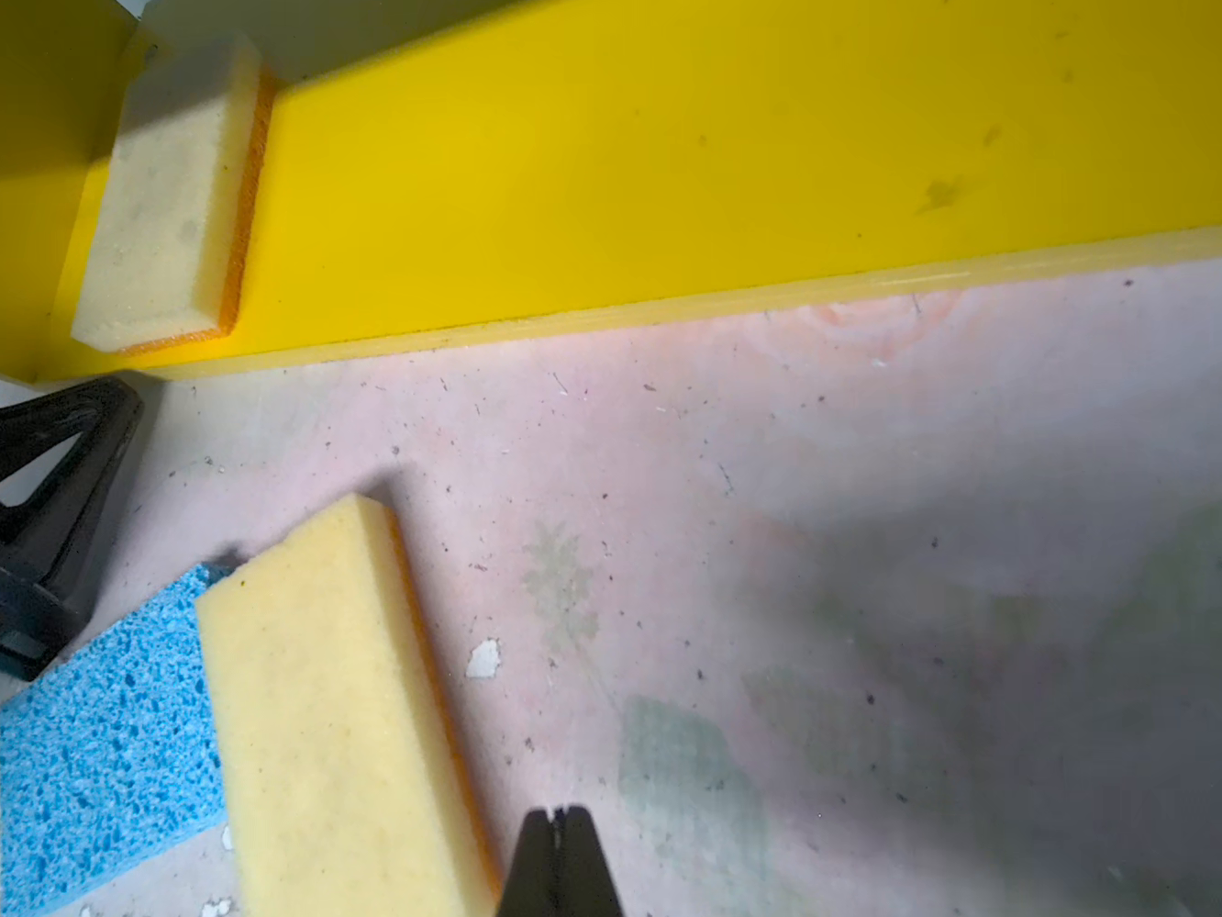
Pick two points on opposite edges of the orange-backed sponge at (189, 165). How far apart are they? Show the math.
Actual span ≈ 11.7 cm
Edge pixels: (147, 349), (218, 40)
Apparent span = √((218 − 147)² + (349 − 40)²) = 317 px
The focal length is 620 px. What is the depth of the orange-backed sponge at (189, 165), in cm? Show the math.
Depth = focal length × actual span ÷ apparent span = 620 × 11.7 ÷ 317 = 22.9 cm
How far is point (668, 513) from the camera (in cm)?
16.8
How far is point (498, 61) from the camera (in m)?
0.211
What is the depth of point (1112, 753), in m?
0.122
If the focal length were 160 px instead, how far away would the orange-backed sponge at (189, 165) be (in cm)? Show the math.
Depth = focal length × actual span ÷ apparent span = 160 × 11.7 ÷ 317 = 5.9 cm
